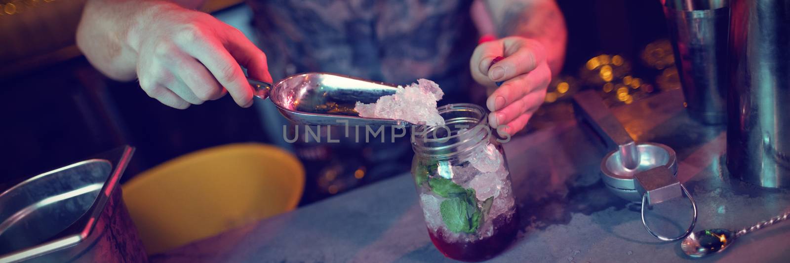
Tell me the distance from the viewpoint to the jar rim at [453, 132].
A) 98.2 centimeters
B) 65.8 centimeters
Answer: B) 65.8 centimeters
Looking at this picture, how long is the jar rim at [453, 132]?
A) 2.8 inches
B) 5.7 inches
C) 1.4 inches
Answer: A) 2.8 inches
